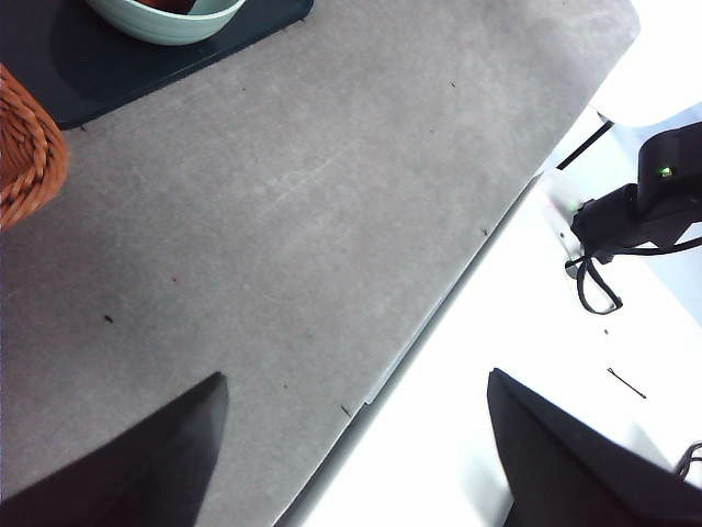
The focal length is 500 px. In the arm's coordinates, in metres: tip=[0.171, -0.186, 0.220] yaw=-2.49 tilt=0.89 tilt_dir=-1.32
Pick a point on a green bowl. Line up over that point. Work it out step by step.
Green bowl: at (149, 24)
Spot straight below the gripper: (210, 453)
Offset right in the image ≈ -0.076 m
Offset up in the image ≈ 0.239 m
Image right, in the arm's axes = (cos(yaw), sin(yaw)) = (cos(-2.49), sin(-2.49)) = (-0.795, -0.606)
Image up, in the arm's axes = (-sin(yaw), cos(yaw)) = (0.606, -0.795)
Move = offset right × image right + offset up × image up = -0.076 × (-0.795, -0.606) + 0.239 × (0.606, -0.795) = (0.205, -0.144) m
New position = tip + move = (0.171, -0.186) + (0.205, -0.144) = (0.376, -0.330) m
Length of the move = √(0.205² + (-0.144)²) = 0.251 m
Lined up already (within 0.02 m)? 0.251 ≥ 0.02, so no
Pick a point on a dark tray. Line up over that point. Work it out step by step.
Dark tray: at (81, 66)
Spot straight below the gripper: (210, 453)
Offset right in the image ≈ -0.113 m
Offset up in the image ≈ 0.228 m
Image right, in the arm's axes = (cos(yaw), sin(yaw)) = (cos(-2.49), sin(-2.49)) = (-0.795, -0.606)
Image up, in the arm's axes = (-sin(yaw), cos(yaw)) = (0.606, -0.795)
Move = offset right × image right + offset up × image up = -0.113 × (-0.795, -0.606) + 0.228 × (0.606, -0.795) = (0.228, -0.113) m
New position = tip + move = (0.171, -0.186) + (0.228, -0.113) = (0.399, -0.299) m
Length of the move = √(0.228² + (-0.113)²) = 0.254 m
Lined up already (within 0.02 m)? 0.254 ≥ 0.02, so no
